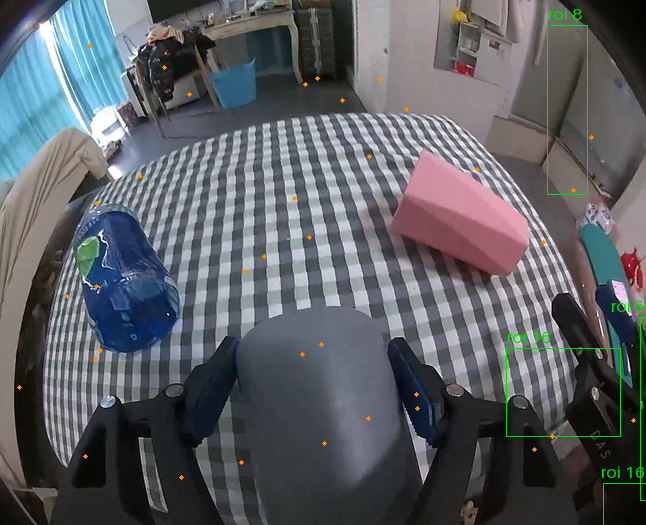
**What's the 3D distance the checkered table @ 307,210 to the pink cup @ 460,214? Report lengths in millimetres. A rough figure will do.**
121

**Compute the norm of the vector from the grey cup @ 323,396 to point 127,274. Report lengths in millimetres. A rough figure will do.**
123

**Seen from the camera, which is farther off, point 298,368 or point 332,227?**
point 332,227

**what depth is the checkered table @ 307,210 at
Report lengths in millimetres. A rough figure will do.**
203

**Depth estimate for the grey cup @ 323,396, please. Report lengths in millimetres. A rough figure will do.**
73

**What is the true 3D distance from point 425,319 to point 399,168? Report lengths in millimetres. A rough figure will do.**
154

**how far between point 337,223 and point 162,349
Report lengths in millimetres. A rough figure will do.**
167

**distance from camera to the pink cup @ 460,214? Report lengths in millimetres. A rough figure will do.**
129

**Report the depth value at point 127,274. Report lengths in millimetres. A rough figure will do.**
113

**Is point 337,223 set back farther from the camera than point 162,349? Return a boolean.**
true

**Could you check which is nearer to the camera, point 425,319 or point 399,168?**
point 425,319

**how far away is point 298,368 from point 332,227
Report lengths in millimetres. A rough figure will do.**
133

